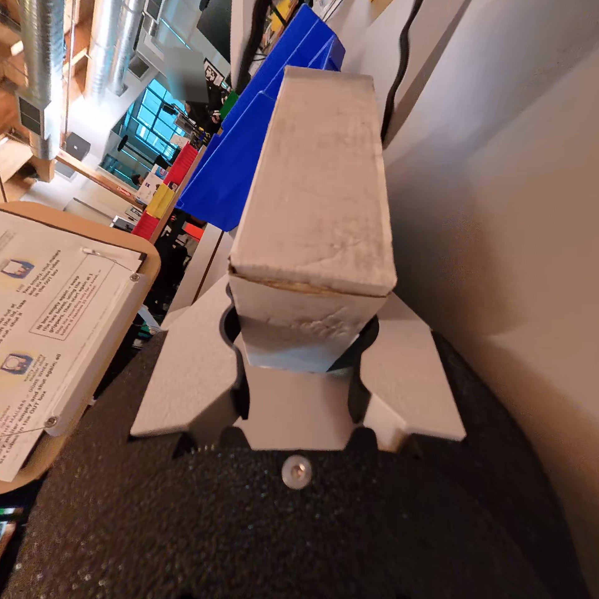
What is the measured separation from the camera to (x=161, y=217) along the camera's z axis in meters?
1.788

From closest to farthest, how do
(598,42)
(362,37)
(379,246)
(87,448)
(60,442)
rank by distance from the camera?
1. (87,448)
2. (379,246)
3. (598,42)
4. (60,442)
5. (362,37)

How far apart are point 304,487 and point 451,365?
0.058 metres

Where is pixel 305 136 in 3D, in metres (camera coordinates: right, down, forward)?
(0.003, -0.068, 0.105)

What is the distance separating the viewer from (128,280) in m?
0.354

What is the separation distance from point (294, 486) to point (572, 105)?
0.210 m

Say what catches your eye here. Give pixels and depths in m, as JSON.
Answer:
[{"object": "white sheet", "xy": [55, 308], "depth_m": 0.330}, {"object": "tan board", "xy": [140, 245], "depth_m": 0.398}, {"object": "mailer box", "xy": [316, 181], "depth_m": 0.092}, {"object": "table", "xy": [502, 226], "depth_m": 0.127}, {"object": "bright blue bin", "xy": [233, 162], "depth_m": 0.339}]

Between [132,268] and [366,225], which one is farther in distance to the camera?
[132,268]

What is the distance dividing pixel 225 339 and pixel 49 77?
5739 mm

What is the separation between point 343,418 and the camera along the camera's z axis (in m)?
0.145

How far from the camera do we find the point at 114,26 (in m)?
4.729

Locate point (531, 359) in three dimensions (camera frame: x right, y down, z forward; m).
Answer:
(0.090, 0.023, 0.097)

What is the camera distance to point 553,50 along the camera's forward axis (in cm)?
14.9

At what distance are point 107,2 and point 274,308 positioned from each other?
7.267 meters

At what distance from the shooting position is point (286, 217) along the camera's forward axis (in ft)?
0.270

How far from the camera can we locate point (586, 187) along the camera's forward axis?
0.354 feet

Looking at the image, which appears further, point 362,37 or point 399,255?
point 362,37

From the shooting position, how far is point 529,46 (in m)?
0.163
